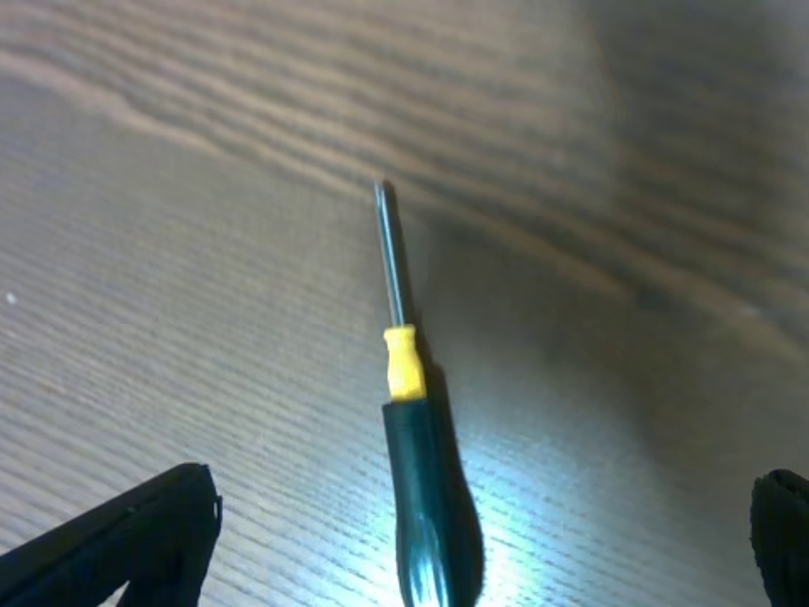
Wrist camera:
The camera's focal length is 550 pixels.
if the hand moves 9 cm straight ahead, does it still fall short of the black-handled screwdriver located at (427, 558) no
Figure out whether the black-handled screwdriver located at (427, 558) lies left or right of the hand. left
